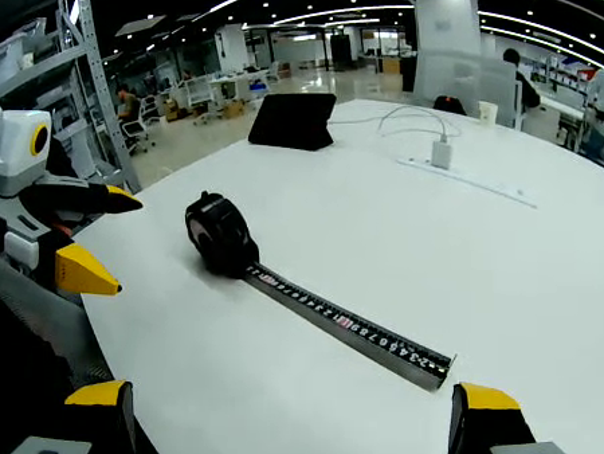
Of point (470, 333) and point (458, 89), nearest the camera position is point (470, 333).
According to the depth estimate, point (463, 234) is 0.34 meters from the camera.
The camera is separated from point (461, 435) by 0.06 meters.
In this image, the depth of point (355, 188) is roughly 0.46 meters.
